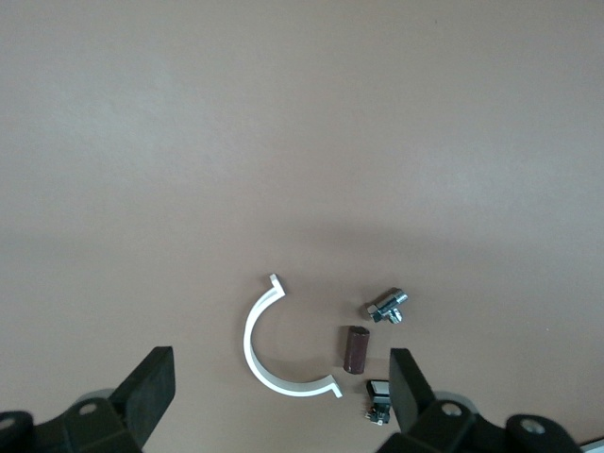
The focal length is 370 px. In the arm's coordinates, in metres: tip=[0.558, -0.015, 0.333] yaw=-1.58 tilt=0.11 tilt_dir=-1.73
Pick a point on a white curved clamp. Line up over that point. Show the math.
White curved clamp: pixel (293, 389)
Spot straight below the gripper: (269, 250)
Offset right in the picture ≈ 0.026 m
Offset up in the picture ≈ -0.197 m
Picture right, in the arm's axes = (cos(yaw), sin(yaw)) = (cos(-1.58), sin(-1.58)) = (-0.009, -1.000)
Picture up, in the arm's axes = (-sin(yaw), cos(yaw)) = (1.000, -0.009)
Move = offset right × picture right + offset up × picture up = 0.026 × (-0.009, -1.000) + (-0.197) × (1.000, -0.009) = (-0.197, -0.024) m
New position = tip + move = (0.558, -0.015) + (-0.197, -0.024) = (0.361, -0.039) m
Distance to move = √((-0.197)² + (-0.024)²) = 0.198 m
Lined up already (within 0.02 m)? 0.198 ≥ 0.02, so no
